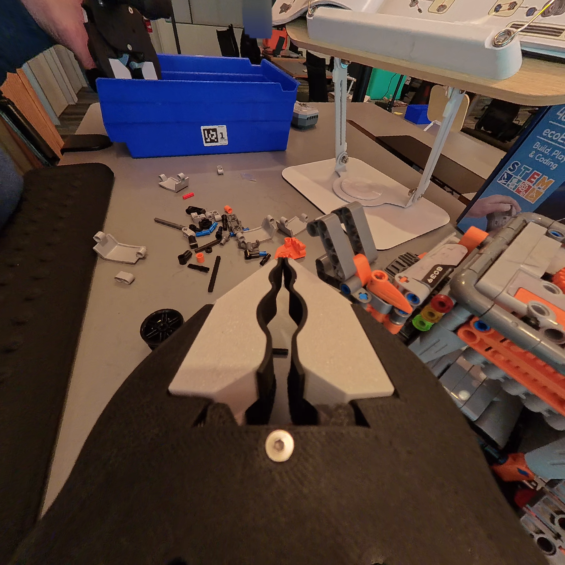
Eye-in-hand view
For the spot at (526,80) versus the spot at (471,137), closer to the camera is the spot at (526,80).
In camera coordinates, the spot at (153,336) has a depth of 17.2 cm.
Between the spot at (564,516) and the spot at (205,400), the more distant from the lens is the spot at (564,516).
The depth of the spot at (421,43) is 19.3 cm.
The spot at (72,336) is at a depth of 17.9 cm.
